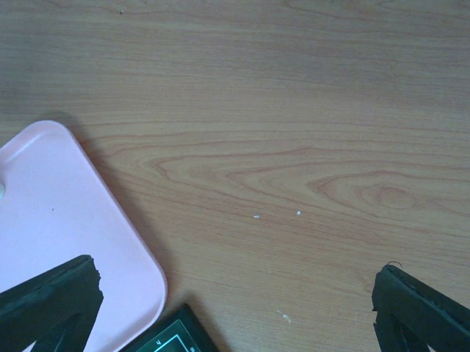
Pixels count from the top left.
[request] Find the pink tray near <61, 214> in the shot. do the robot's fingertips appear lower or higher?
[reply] lower
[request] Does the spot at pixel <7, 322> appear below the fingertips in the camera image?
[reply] yes
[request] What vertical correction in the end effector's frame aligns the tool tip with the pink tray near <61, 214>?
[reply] down 7.8 centimetres
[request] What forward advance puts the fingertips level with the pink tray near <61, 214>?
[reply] 15.3 centimetres
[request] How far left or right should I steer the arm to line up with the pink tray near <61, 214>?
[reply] left 16.9 centimetres
